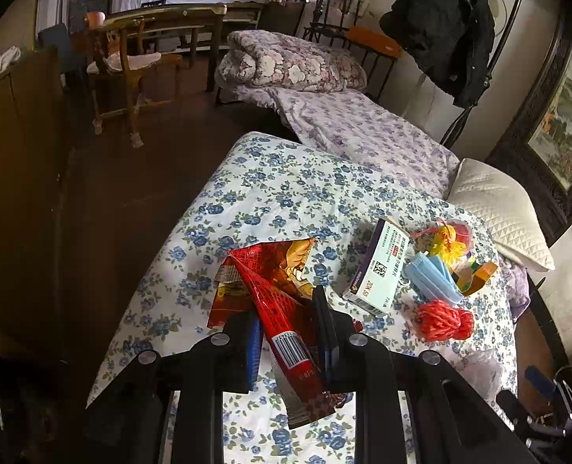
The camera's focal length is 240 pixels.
How much farther into the scene does the spot at (343, 220) lie than the blue face mask at pixel (433, 276)?
Roughly 6.5 cm.

How much farther into the scene does the yellow tassel at pixel (448, 243) lie than the red snack wrapper at pixel (274, 296)?
Roughly 13.9 cm.

How much farther into the scene does the spot at (329, 77) lie than the medicine box at pixel (380, 273)?
Roughly 88.4 cm.

I want the one farther from the camera, the spot at (400, 317) or the flower-print tabletop at pixel (274, 187).
The flower-print tabletop at pixel (274, 187), it's more distant.

